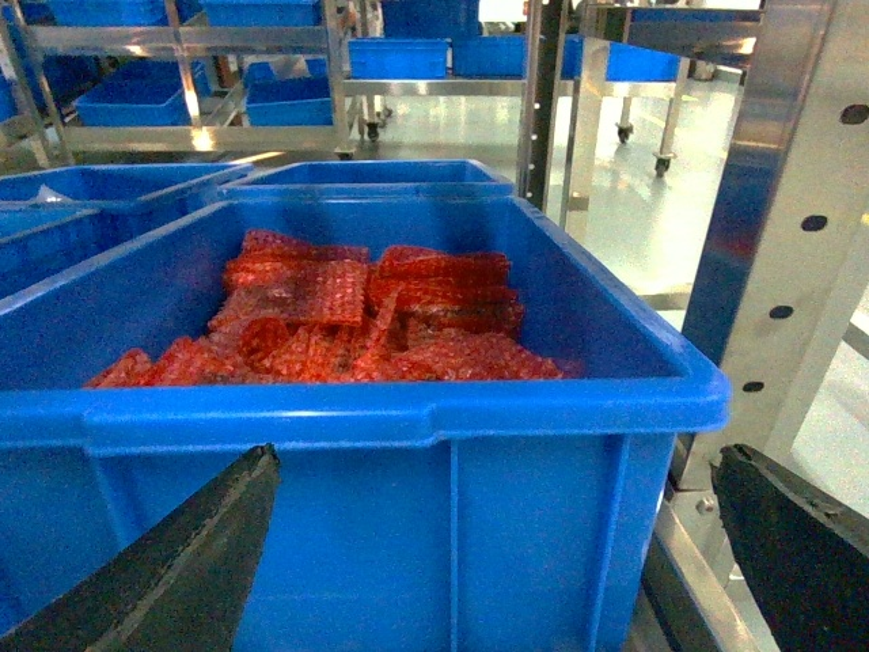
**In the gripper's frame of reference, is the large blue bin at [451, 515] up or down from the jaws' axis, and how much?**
down: 4 in

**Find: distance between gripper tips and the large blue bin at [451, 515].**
5 in

